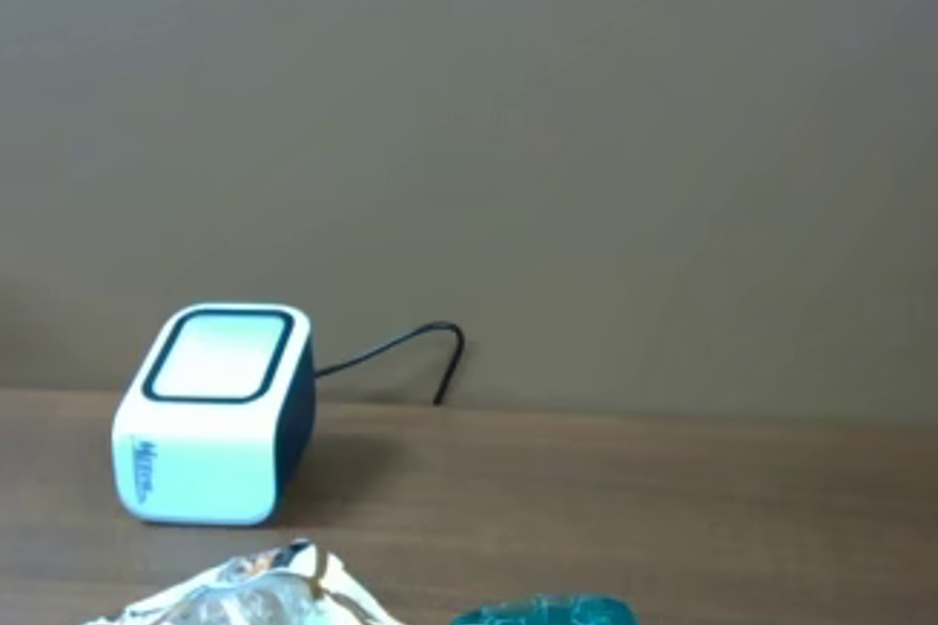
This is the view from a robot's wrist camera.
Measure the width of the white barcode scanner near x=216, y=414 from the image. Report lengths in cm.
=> 10.5 cm
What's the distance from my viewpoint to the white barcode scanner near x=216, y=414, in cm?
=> 48.4 cm
